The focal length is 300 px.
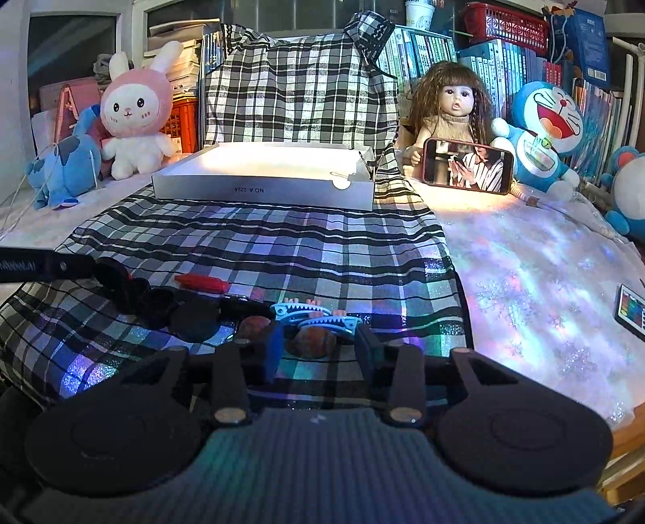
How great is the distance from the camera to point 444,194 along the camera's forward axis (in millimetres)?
420

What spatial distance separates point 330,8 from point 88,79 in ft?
2.29

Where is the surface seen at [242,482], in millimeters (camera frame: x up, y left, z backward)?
(-37, 12, -38)

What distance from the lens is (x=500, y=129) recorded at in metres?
0.45

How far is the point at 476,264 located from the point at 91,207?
535 millimetres

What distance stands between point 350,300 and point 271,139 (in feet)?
1.45

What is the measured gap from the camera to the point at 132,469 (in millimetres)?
34

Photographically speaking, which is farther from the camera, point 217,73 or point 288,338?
point 217,73

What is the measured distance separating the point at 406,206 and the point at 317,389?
10.64 inches

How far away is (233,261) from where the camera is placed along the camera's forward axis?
24.8cm

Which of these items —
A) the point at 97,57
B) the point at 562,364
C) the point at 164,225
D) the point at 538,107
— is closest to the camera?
the point at 562,364

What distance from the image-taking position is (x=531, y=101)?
0.41 m

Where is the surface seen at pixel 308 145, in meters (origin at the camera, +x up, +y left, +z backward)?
(0.206, 0.018, -0.537)

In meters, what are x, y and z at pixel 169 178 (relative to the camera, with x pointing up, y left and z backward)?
(0.104, 0.200, -0.360)

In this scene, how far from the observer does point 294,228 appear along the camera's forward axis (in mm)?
302

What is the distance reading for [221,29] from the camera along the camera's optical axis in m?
0.48

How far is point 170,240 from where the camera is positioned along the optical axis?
281 millimetres

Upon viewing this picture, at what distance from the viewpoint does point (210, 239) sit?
27.6 centimetres

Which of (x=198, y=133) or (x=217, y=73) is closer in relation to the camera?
(x=217, y=73)

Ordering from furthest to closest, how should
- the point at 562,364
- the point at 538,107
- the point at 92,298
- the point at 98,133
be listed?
1. the point at 98,133
2. the point at 538,107
3. the point at 92,298
4. the point at 562,364

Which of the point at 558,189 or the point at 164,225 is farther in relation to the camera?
the point at 558,189

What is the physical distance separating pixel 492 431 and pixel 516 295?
0.22 metres

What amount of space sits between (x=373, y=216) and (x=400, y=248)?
7.7cm
